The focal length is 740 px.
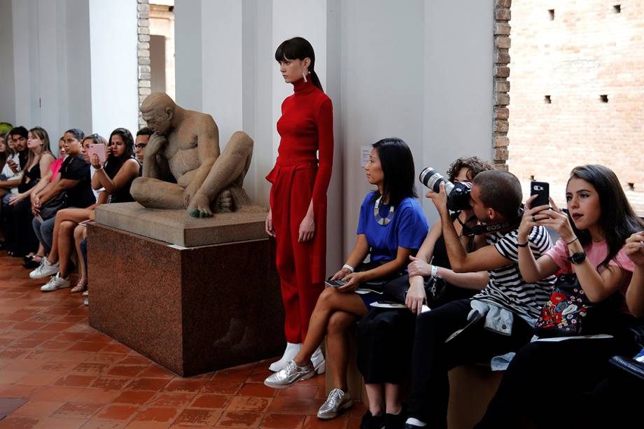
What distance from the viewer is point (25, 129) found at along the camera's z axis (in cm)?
924

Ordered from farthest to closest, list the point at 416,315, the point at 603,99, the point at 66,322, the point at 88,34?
the point at 603,99
the point at 88,34
the point at 66,322
the point at 416,315

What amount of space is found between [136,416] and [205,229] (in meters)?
1.17

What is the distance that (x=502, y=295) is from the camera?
323 centimetres

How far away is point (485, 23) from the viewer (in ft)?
14.0

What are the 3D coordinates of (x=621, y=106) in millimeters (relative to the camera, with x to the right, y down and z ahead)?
(4931, -1772, 12195)

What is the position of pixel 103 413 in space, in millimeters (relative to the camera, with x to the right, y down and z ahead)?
(-1143, 1039, 3877)

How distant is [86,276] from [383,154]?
391 cm

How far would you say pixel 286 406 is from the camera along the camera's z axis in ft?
12.9

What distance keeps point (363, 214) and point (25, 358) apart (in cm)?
249

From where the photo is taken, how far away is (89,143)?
7.02 m

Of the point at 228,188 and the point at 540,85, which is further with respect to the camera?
the point at 540,85

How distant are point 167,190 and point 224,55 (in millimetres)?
1190

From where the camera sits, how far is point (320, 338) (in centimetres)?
392

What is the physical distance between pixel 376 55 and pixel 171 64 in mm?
13049

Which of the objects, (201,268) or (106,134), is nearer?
(201,268)

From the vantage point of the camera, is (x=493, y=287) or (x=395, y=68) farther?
(x=395, y=68)

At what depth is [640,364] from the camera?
249 centimetres

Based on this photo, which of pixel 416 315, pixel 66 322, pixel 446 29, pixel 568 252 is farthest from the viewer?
pixel 66 322

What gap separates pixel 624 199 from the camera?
2877 millimetres

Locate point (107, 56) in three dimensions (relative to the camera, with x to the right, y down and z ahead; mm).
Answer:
(-2608, -1923, 9016)

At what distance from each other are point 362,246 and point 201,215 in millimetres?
1209

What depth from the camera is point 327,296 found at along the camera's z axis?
3.81m
